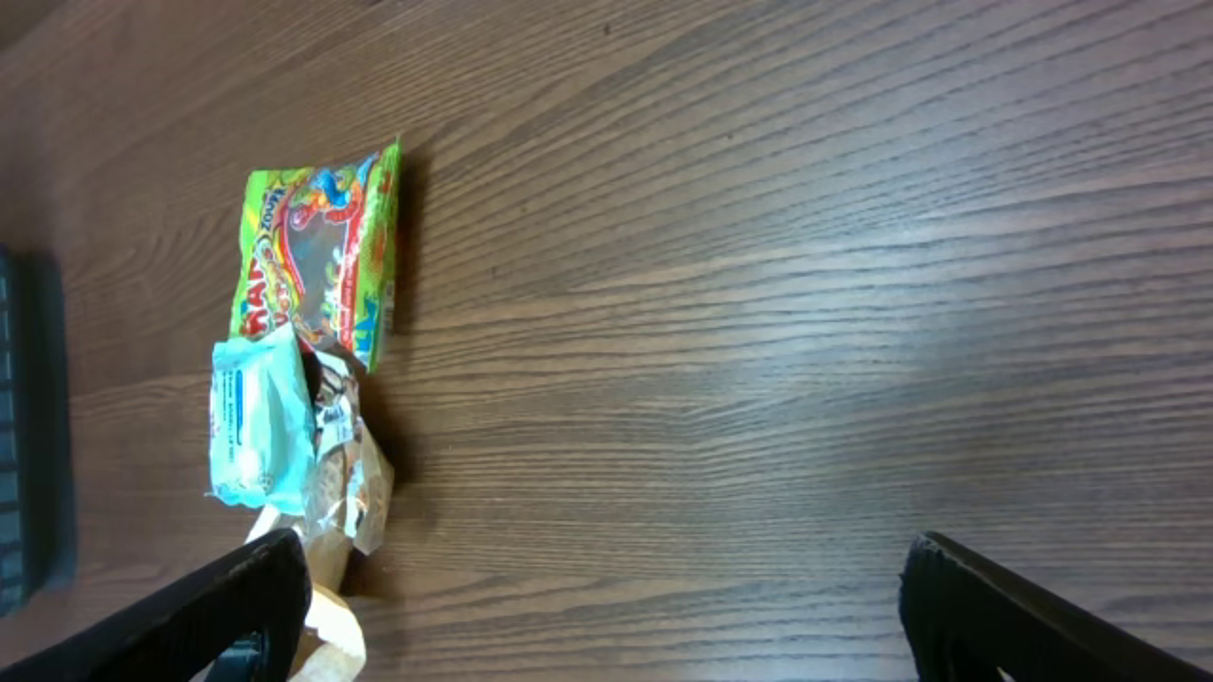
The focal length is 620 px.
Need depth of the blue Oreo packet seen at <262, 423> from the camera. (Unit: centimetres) ~40 cm
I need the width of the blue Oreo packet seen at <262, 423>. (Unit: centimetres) ~7 cm
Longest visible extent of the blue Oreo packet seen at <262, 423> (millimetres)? ~113 mm
